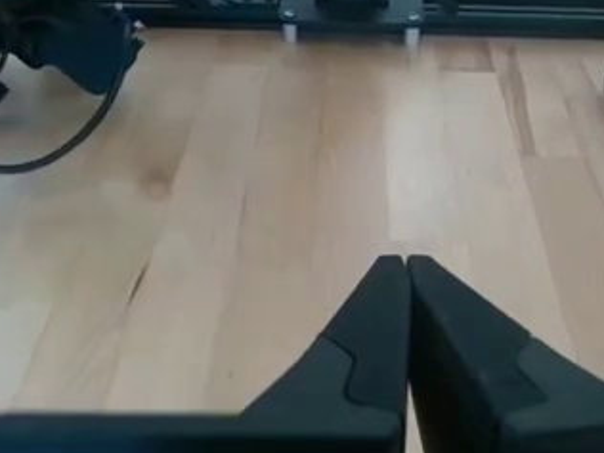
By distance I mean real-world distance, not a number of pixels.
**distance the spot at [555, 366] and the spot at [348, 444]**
around 40mm

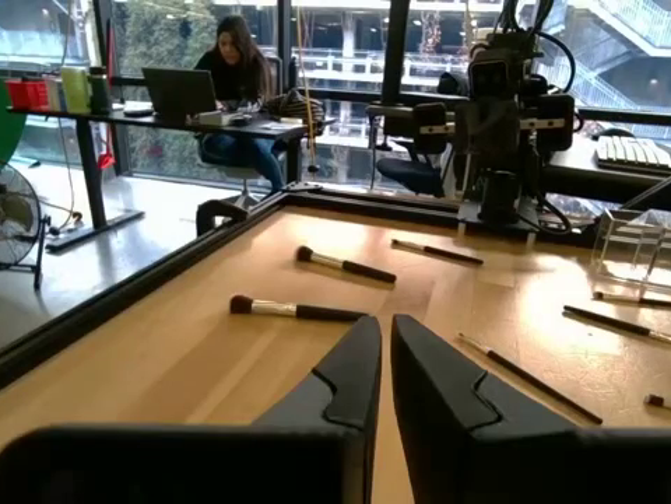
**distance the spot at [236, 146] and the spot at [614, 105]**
around 2300mm

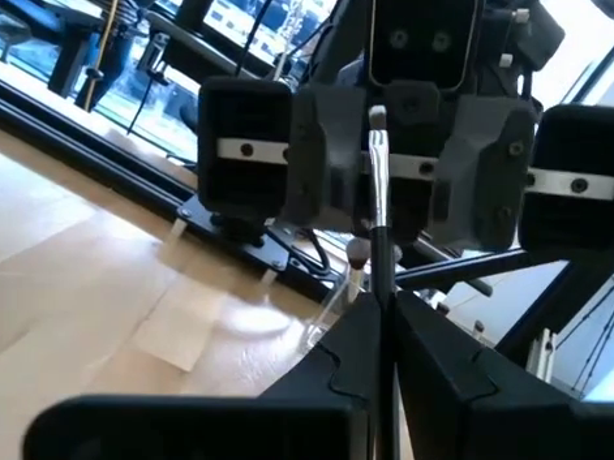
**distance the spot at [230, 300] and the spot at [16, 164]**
around 230mm

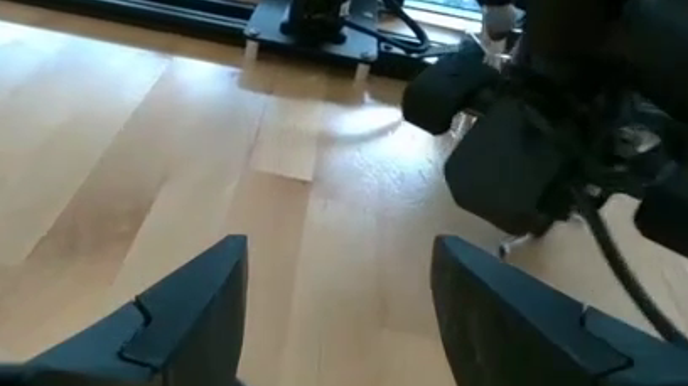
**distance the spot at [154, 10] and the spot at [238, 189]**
around 261mm

